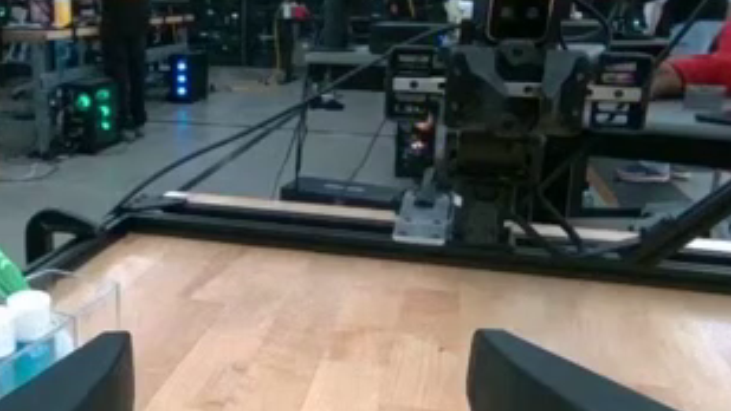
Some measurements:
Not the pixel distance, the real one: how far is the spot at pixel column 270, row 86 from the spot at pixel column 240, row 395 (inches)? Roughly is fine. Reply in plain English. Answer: The actual distance between the spot at pixel column 270, row 86 and the spot at pixel column 240, row 395 is close to 212 inches.
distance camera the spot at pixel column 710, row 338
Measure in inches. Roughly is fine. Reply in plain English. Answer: Looking through the camera, the spot at pixel column 710, row 338 is about 25 inches away.
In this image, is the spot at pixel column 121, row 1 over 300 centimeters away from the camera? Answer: yes
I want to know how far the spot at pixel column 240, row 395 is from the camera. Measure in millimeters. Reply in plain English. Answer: The camera is separated from the spot at pixel column 240, row 395 by 486 millimeters.
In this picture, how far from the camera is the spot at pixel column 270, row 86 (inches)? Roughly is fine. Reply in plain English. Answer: The spot at pixel column 270, row 86 sits 226 inches from the camera.
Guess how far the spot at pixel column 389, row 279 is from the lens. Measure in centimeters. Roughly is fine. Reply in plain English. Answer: Measured from the camera, the spot at pixel column 389, row 279 is 71 centimeters away.
